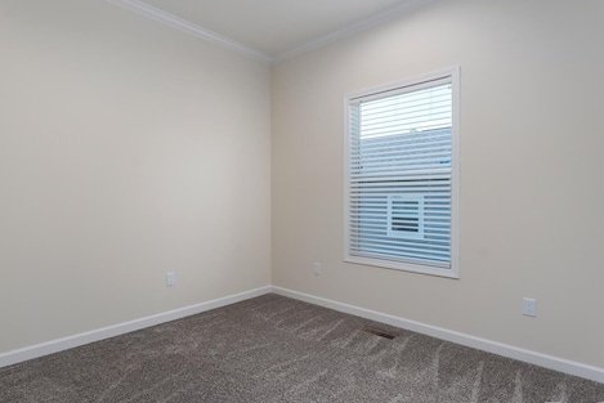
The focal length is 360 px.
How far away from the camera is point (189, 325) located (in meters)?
3.33

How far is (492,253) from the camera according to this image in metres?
2.97

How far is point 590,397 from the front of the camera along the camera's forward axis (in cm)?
235

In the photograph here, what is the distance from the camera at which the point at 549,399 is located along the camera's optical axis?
2297 millimetres

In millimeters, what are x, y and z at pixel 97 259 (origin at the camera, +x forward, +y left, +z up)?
(2896, 1758, -497)

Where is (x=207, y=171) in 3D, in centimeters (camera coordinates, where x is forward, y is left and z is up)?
(383, 104, 32)

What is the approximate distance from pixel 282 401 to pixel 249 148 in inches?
113

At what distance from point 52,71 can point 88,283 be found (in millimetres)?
1736

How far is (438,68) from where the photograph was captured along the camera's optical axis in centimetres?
323

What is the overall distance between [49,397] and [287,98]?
3.65 m

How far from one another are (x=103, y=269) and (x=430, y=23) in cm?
357

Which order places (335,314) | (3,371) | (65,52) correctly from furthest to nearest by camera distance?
(335,314), (65,52), (3,371)

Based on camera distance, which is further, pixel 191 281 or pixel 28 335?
pixel 191 281

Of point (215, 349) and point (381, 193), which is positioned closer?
point (215, 349)

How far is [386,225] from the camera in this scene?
3.61m

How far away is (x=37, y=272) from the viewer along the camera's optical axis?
2544 millimetres

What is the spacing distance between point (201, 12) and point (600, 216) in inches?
141

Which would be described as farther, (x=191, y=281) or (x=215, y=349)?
(x=191, y=281)

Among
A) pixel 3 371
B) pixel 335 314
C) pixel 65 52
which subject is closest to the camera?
pixel 3 371

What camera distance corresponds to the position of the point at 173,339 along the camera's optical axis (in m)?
2.98

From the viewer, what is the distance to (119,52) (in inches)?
120

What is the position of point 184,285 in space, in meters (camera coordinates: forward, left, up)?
(3.58, 1.22, -0.86)

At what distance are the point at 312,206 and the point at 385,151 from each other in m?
1.04
